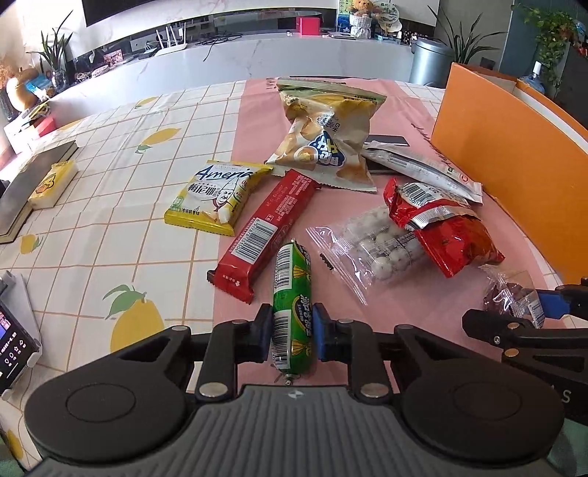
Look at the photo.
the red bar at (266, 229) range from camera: 19.5 centimeters
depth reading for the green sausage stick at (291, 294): 15.1 centimeters
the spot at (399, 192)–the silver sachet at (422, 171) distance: 7.8 centimeters
